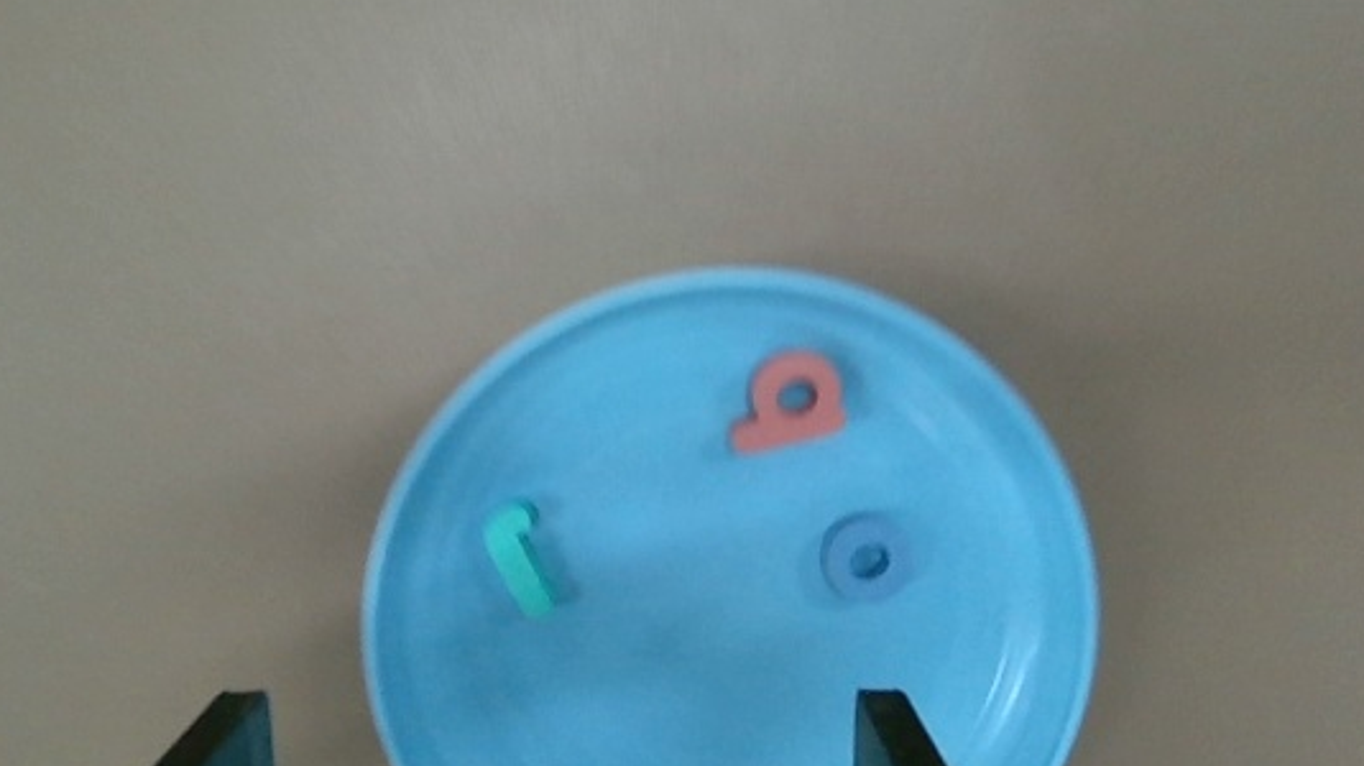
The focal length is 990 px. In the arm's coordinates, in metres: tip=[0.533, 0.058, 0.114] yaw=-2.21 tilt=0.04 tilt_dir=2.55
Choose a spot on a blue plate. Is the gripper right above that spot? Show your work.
Blue plate: pixel (611, 708)
Where the gripper would land: (591, 501)
Error right in the picture ≈ 0.004 m
Error up in the picture ≈ -0.063 m
Picture right, in the arm's axes = (cos(yaw), sin(yaw)) = (cos(-2.21), sin(-2.21)) = (-0.597, -0.803)
Picture up, in the arm's axes = (-sin(yaw), cos(yaw)) = (0.803, -0.597)
Move = error right · picture right + error up · picture up = 0.004 · (-0.597, -0.803) + (-0.063) · (0.803, -0.597) = (-0.053, 0.034) m
Goal = tip + move = (0.533, 0.058) + (-0.053, 0.034) = (0.480, 0.092) m
Length of the move = √((-0.053)² + 0.034²) = 0.063 m
Lined up (within 0.02 m)? 0.063 ≥ 0.02, so no
